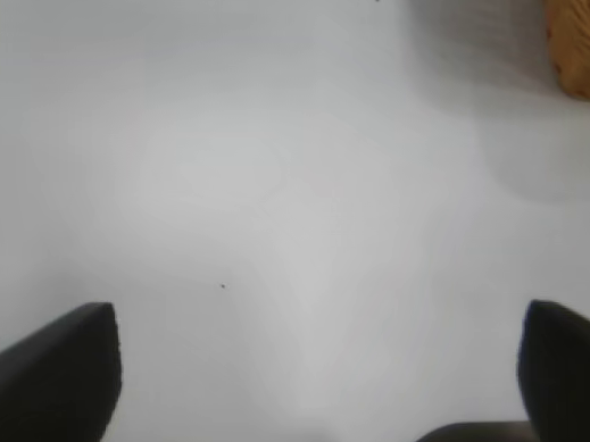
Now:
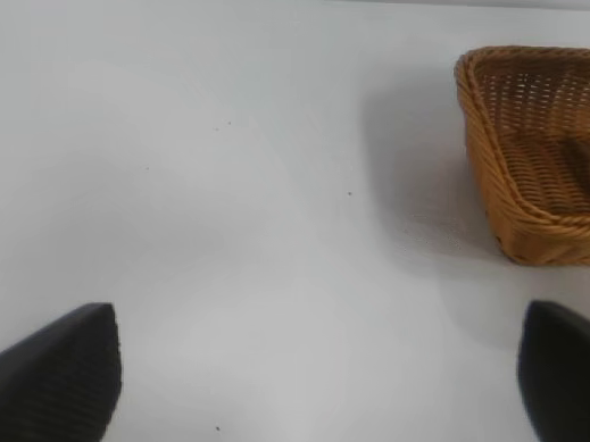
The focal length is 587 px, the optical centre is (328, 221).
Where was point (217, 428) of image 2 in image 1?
[222, 286]
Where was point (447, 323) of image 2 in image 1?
[483, 172]
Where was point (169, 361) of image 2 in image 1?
[166, 211]
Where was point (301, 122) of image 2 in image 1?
out of view
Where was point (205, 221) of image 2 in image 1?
[199, 32]
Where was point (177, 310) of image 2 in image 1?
[172, 149]
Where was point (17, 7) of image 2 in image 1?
out of view
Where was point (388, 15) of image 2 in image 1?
out of view
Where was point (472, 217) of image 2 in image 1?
[527, 34]
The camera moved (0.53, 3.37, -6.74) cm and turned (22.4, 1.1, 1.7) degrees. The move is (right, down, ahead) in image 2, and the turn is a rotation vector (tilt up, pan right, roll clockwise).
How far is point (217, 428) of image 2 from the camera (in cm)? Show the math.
Same point in image 1: (222, 286)
Lens distortion: small
Without the rotation = (222, 286) rotated by (-22.4, -1.1, -1.7) degrees = (201, 547)
Disparity in y = 547 − 428 = 119 px
Pixels from centre = 547 − 221 = 326 px
Depth = (focal length × move down − pixels from centre × move ahead) / disparity = (587 × 3.37 − 326 × (-6.74)) / 119 = (1978.19 − (-2197.24)) / 119 = 4175.43 / 119 = 35.1 cm
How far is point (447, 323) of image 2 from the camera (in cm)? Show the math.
Same point in image 1: (483, 172)
Lens distortion: small
Without the rotation = (483, 172) rotated by (-22.4, -1.1, -1.7) degrees = (479, 402)
Disparity in y = 402 − 323 = 79 px
Pixels from centre = 402 − 221 = 181 px
Depth = (focal length × move down − pixels from centre × move ahead) / disparity = (587 × 3.37 − 181 × (-6.74)) / 79 = (1978.19 − (-1219.94)) / 79 = 3198.13 / 79 = 40.5 cm
